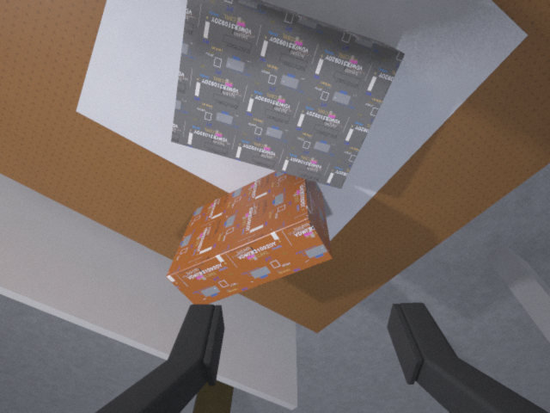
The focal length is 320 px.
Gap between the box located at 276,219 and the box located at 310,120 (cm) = 0.7
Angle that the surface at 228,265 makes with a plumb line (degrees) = 90
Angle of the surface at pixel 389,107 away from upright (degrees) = 90
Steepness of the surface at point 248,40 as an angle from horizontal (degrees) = 0
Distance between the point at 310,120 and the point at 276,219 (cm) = 13.3
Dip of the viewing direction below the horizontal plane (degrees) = 56
